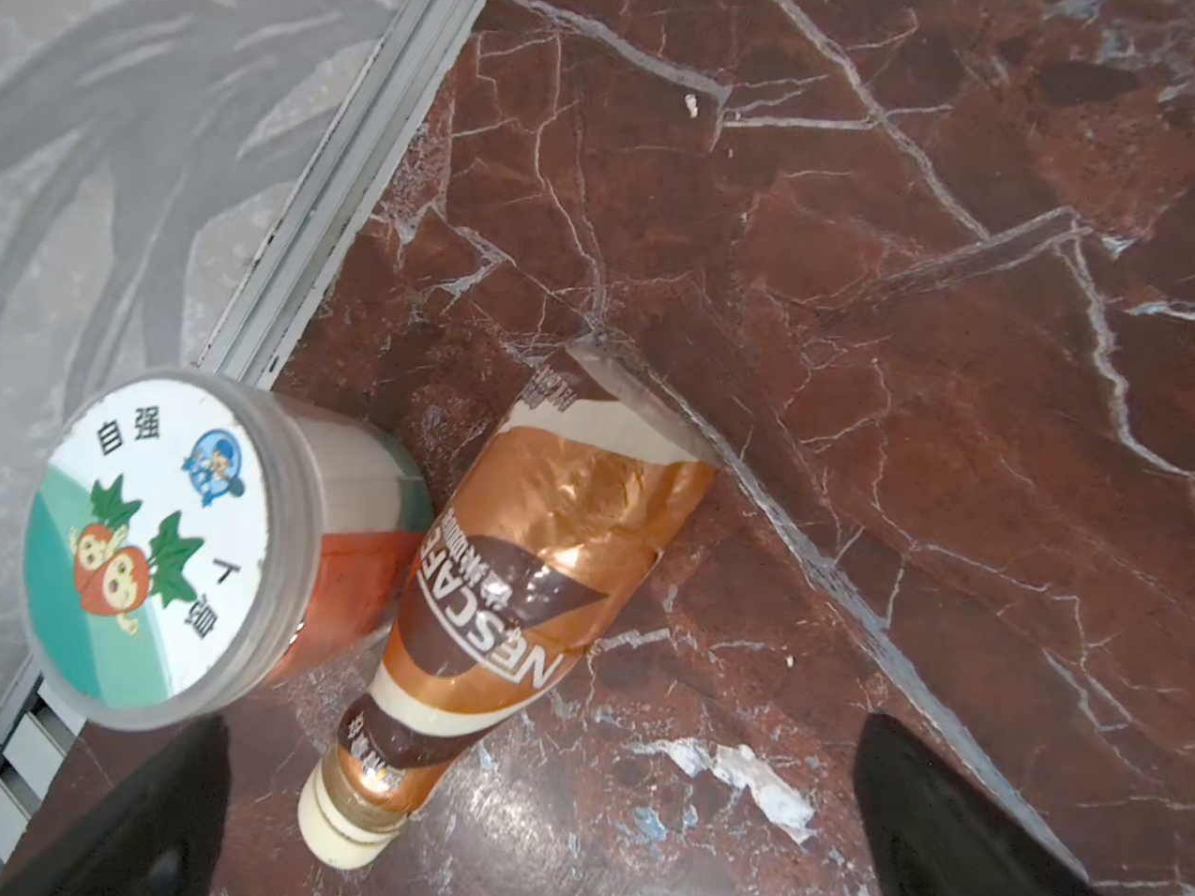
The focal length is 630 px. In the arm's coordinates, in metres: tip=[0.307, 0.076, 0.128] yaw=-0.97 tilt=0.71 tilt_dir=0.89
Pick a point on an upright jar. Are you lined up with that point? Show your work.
Upright jar: at (169, 538)
Where the gripper would land if it went straight down: (622, 639)
Gap right in the picture ≈ -0.101 m
Gap up in the picture ≈ 0.032 m
Picture right, in the arm's axes = (cos(yaw), sin(yaw)) = (cos(-0.97), sin(-0.97)) = (0.565, -0.825)
Picture up, in the arm's axes = (-sin(yaw), cos(yaw)) = (0.825, 0.565)
Move = gap right · picture right + gap up · picture up = -0.101 · (0.565, -0.825) + 0.032 · (0.825, 0.565) = (-0.031, 0.101) m
Target = tip + move = (0.307, 0.076) + (-0.031, 0.101) = (0.276, 0.177) m
Distance to move = √((-0.031)² + 0.101²) = 0.106 m
Lined up (within 0.02 m)? 0.106 ≥ 0.02, so no
